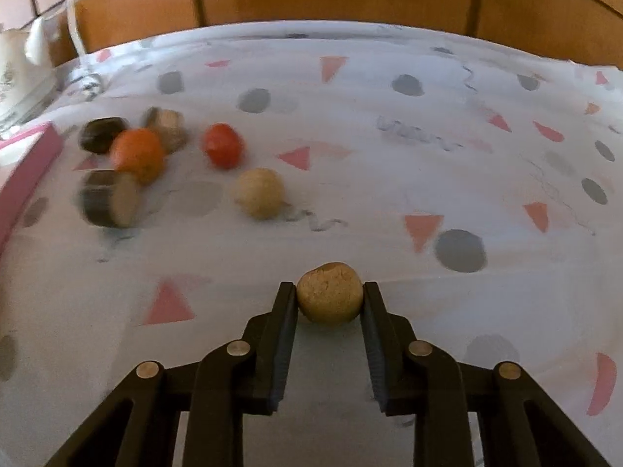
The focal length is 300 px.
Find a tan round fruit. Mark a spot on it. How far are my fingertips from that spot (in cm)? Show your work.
Where the fingertips would meet: pixel (329, 292), depth: about 12.9 cm
Tan round fruit: pixel (330, 293), depth: about 10.7 cm
Forward = object depth - fingertip depth = 10.7 - 12.9 = -2.2 cm
Right of the fingertips: about 0.0 cm
Down from the fingertips: about -0.6 cm
Straight-line distance = sqrt(forward^2 + right^2 + down^2) = sqrt((-2.2)^2 + 0.0^2 + (-0.6)^2) = 2.3 cm
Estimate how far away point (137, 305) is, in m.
0.124
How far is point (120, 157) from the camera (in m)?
0.159
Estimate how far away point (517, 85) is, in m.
0.243
